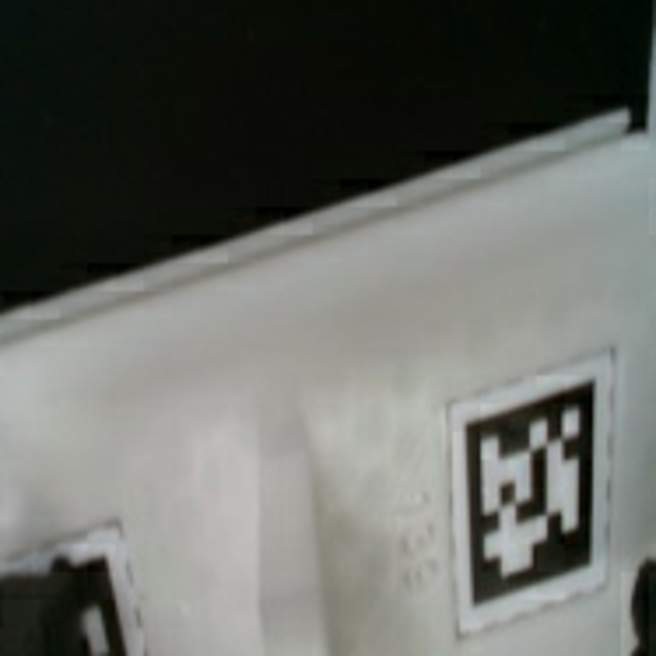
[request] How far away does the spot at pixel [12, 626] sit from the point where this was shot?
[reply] Approximately 6.7 cm.
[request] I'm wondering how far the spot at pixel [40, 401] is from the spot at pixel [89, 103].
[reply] Approximately 2.4 cm.
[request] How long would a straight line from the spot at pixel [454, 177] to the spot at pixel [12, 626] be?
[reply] Approximately 6.9 cm.
